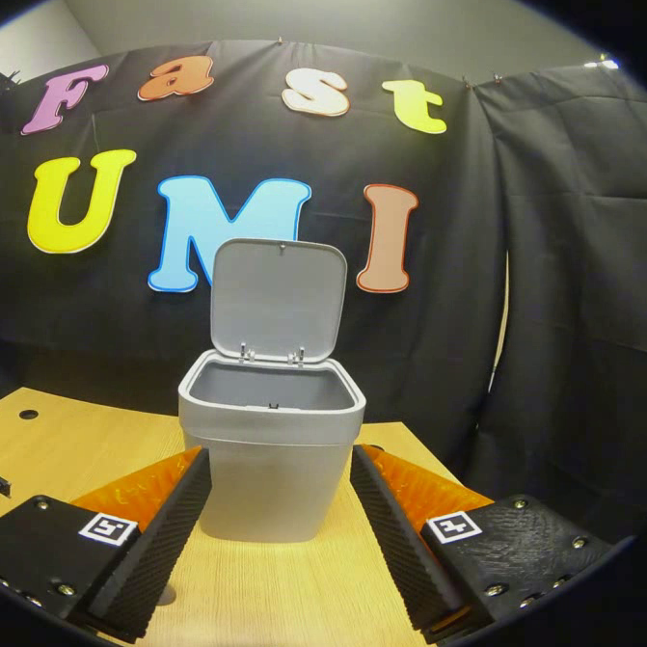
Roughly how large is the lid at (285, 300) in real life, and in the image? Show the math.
True size ≈ 18.3 cm
Edge pixels: (212, 294), (341, 305)
Size in the image = √((341 − 212)² + (305 − 294)²) = 129 px
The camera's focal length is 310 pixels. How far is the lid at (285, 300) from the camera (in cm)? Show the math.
Depth = focal length × true size / size in the image = 310 × 18.3 / 129 = 44.0 cm
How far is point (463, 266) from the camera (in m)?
0.708
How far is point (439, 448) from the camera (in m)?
0.822
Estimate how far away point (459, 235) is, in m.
0.696
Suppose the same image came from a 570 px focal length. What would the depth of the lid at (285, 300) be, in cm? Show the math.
Depth = focal length × true size / size in the image = 570 × 18.3 / 129 = 80.9 cm
